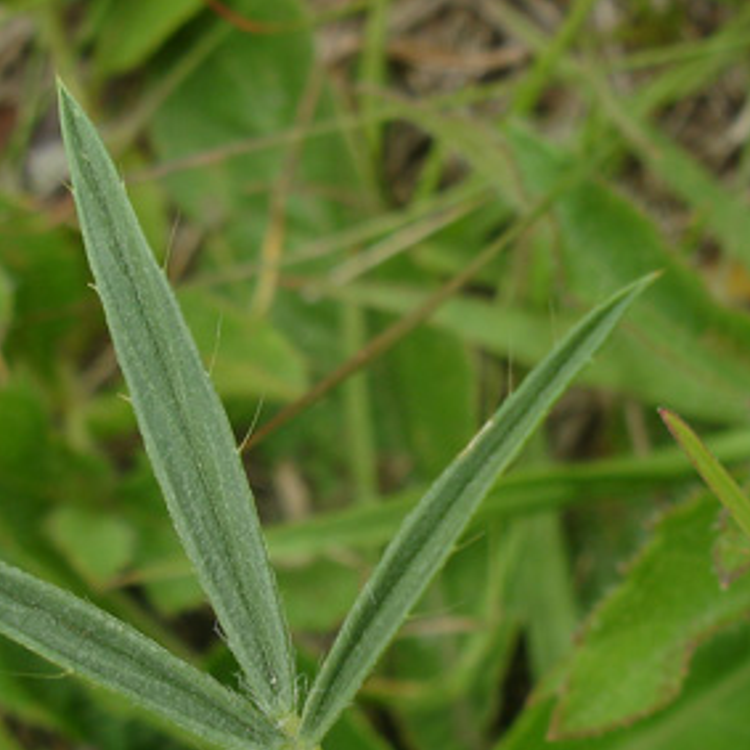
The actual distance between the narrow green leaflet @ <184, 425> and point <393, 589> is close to 0.013 m.
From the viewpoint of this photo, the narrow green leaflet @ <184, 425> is 0.091 m away.
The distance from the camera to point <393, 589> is 0.091 m.
